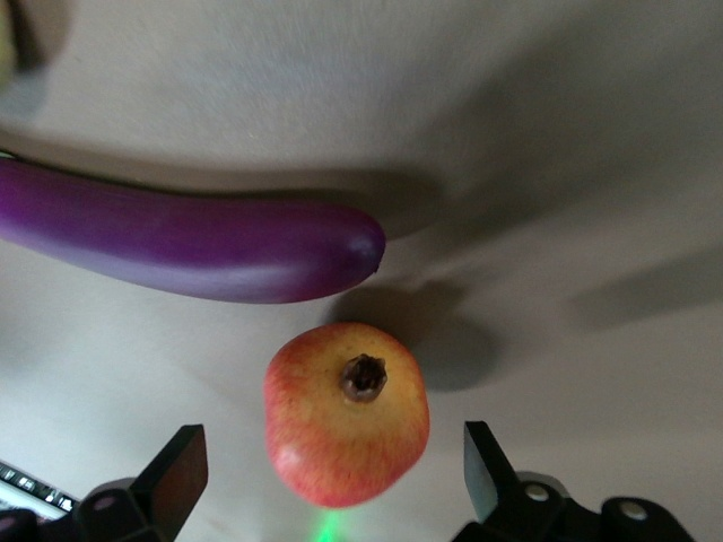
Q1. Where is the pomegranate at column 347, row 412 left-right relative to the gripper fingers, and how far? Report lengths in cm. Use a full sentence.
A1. I need to move sideways to line up with the pomegranate at column 347, row 412, and the move is 0.4cm right.

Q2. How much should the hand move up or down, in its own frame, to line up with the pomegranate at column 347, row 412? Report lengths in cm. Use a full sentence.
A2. For the arm to point straight at the pomegranate at column 347, row 412, its up/down shift in the gripper's own frame is 0.6cm up.

